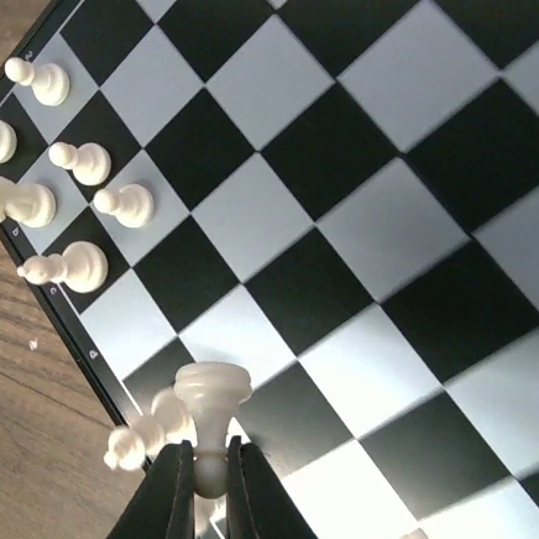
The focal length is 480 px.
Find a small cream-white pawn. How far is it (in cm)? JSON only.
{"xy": [87, 161], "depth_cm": 17.7}
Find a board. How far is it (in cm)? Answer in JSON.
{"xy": [372, 178], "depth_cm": 14.8}
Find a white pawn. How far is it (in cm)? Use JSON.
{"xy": [48, 80], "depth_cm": 18.4}
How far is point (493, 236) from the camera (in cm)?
13.6
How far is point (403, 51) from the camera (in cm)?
14.2
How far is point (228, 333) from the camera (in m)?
0.170
